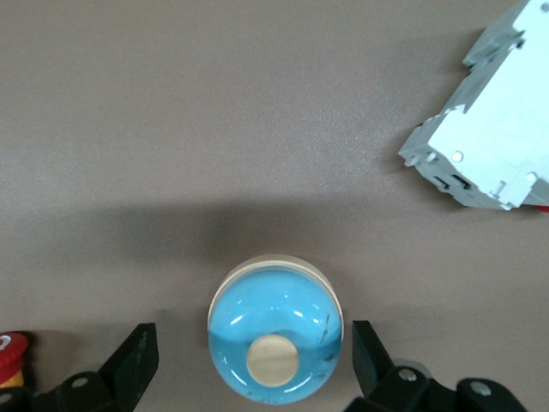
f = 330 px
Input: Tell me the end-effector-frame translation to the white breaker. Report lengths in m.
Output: Right by 0.088 m; up by 0.085 m; back by 0.031 m
